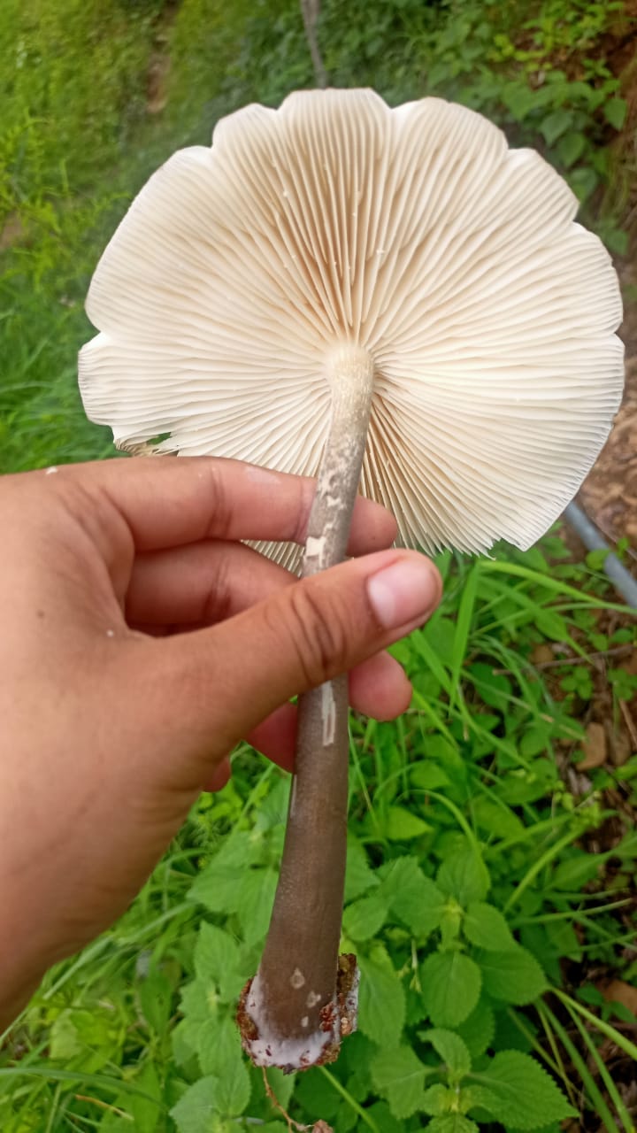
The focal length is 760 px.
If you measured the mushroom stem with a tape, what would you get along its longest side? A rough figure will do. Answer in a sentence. My estimate is 15 centimeters.
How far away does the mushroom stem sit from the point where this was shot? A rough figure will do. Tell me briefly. 16 centimeters from the camera.
